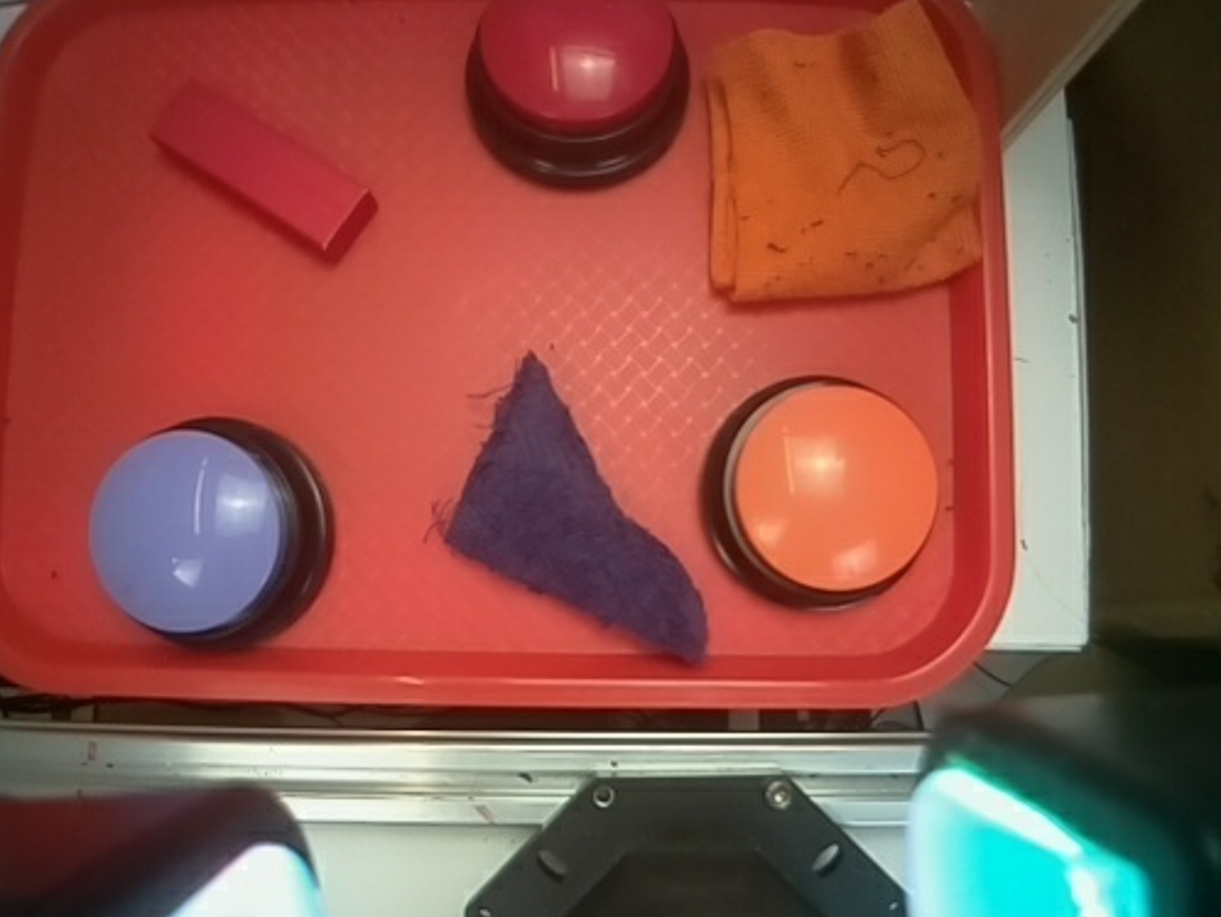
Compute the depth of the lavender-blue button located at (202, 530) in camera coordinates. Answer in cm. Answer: About 26.4 centimeters.
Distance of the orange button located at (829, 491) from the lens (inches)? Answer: About 10.6 inches.
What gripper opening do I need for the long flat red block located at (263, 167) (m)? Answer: About 0.028 meters.
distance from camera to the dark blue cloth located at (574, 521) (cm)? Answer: About 28.3 centimeters.
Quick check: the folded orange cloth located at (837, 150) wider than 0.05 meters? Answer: Yes.
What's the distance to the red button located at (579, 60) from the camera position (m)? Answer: About 0.272 meters.
